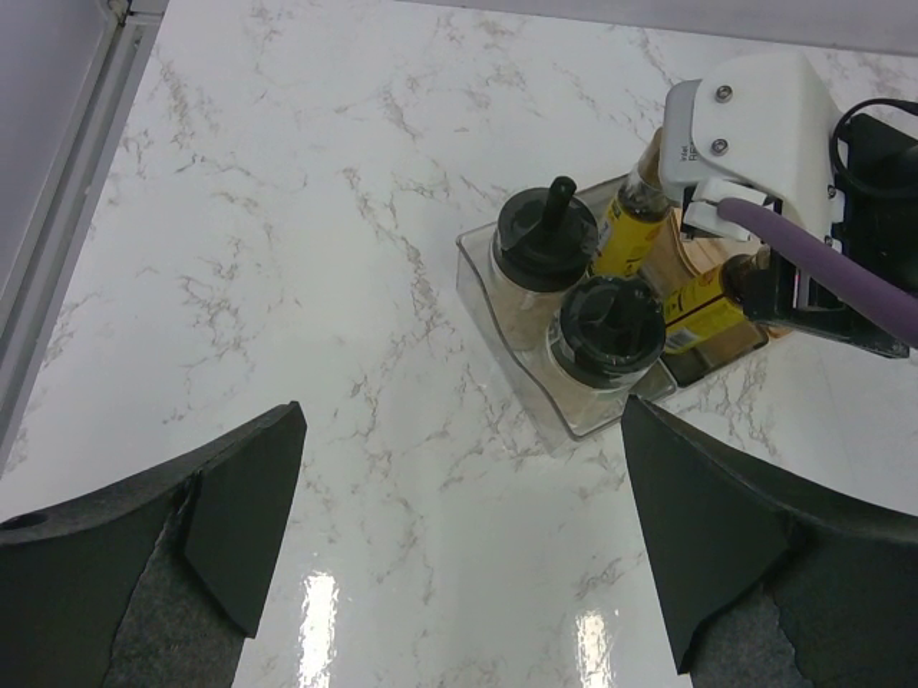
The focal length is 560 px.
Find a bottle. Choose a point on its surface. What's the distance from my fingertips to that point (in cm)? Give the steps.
Where the fingertips would meet: at (460, 416), depth ≈ 14.9 cm
Bottle: at (636, 218), depth ≈ 35.5 cm
Ahead = object depth - fingertip depth = 35.5 - 14.9 = 20.6 cm
Right of the fingertips ≈ 10.9 cm
Down from the fingertips ≈ -10.0 cm
Distance = √(ahead² + right² + down²) = √(20.6² + 10.9² + (-10.0)²) = 25.4 cm
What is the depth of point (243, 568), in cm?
11.1
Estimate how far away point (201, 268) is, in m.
0.43
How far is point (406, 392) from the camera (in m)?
0.40
